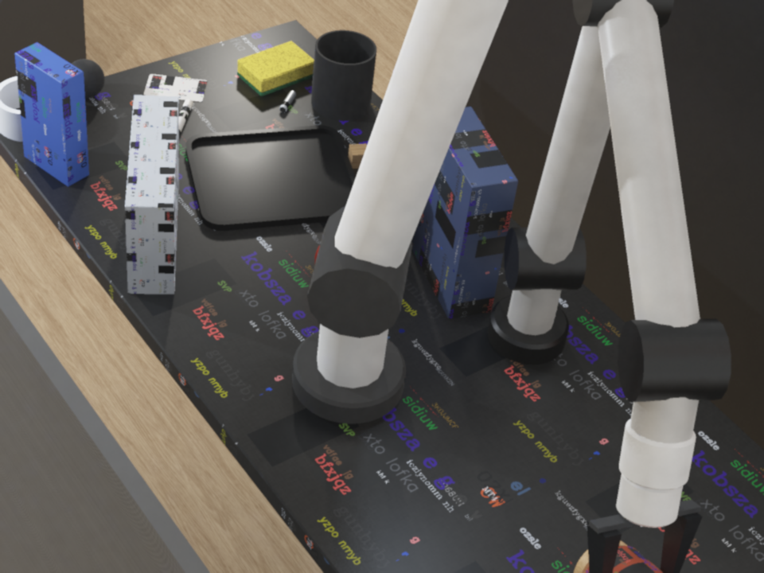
Input: Given the card at x=176, y=87 and the box at x=466, y=221, return the one closer to the camera.
Output: the box
Input: Which sits further from the lens, the spot at pixel x=267, y=78 or the spot at pixel x=482, y=88?
Output: the spot at pixel x=482, y=88
Input: Estimate depth: the sponge at x=275, y=68.
Output: 2.14 m
